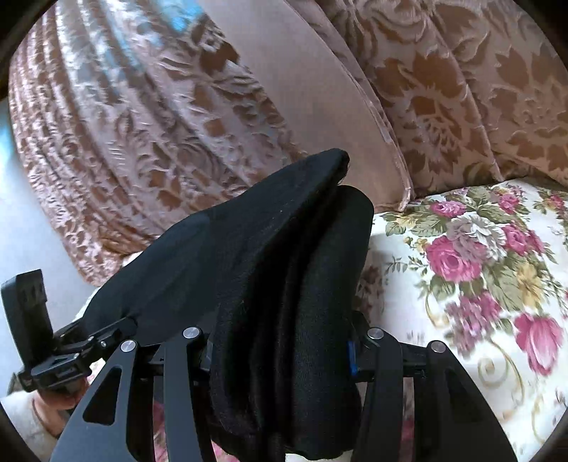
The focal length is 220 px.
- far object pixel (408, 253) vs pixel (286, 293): pixel (408, 253)
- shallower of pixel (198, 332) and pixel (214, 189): pixel (198, 332)
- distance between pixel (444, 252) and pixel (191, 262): 9.5 inches
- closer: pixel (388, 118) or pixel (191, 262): pixel (191, 262)
